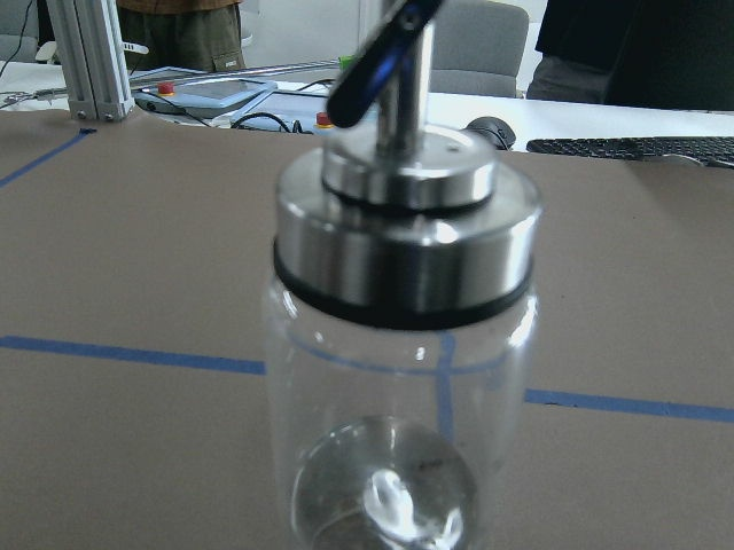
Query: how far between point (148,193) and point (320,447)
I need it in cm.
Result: 35.9 cm
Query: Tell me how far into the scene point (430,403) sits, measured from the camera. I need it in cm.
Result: 19.3 cm
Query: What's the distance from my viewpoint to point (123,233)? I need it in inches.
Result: 16.2 in
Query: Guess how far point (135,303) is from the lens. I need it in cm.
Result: 33.7 cm
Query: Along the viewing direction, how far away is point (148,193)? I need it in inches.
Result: 18.6 in
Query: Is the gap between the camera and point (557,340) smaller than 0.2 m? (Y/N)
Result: N
